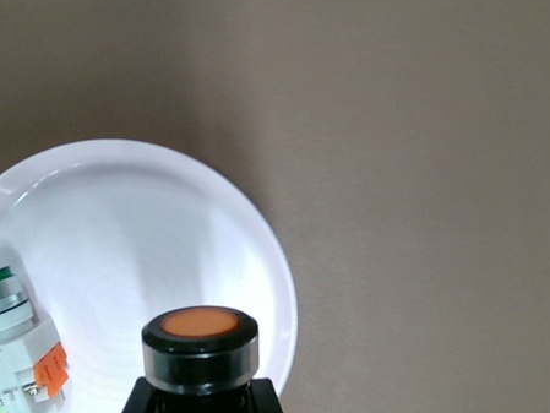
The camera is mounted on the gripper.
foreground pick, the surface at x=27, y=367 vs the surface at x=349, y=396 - The surface at x=27, y=367.
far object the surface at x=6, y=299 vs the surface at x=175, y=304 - The surface at x=175, y=304.
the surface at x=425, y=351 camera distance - 27.1 cm.
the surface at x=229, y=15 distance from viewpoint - 24.6 cm.
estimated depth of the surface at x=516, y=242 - 27.2 cm.
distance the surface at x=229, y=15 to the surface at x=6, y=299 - 17.9 cm.
